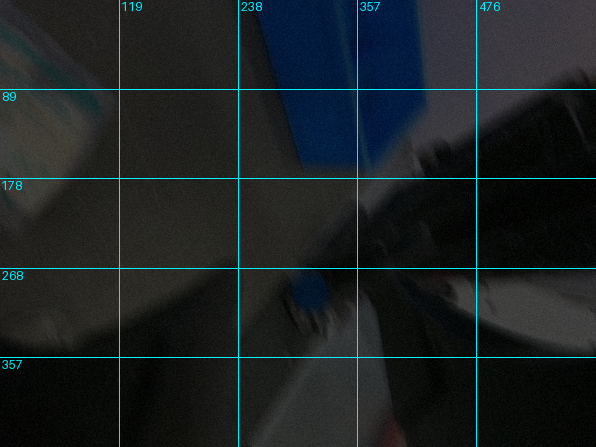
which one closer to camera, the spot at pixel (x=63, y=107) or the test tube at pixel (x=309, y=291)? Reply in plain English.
Comparing how far the spot at pixel (x=63, y=107) and the test tube at pixel (x=309, y=291) are from the camera, the nearer is the test tube at pixel (x=309, y=291).
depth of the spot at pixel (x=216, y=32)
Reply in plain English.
The spot at pixel (x=216, y=32) lies at roughly 301 mm from the camera.
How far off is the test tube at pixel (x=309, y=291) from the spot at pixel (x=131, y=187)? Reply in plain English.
In the real scene, the spot at pixel (x=131, y=187) and the test tube at pixel (x=309, y=291) are separated by 183 mm, point to point.
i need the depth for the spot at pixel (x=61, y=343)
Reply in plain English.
Seen from the camera, the spot at pixel (x=61, y=343) lies at a depth of 228 mm.
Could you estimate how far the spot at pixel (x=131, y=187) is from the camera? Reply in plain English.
The distance between the camera and the spot at pixel (x=131, y=187) comes out to 255 mm.
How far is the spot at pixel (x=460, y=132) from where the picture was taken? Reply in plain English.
From the lens, the spot at pixel (x=460, y=132) is about 609 mm away.
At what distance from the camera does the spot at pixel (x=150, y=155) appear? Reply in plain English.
The depth at the spot at pixel (x=150, y=155) is 264 mm.
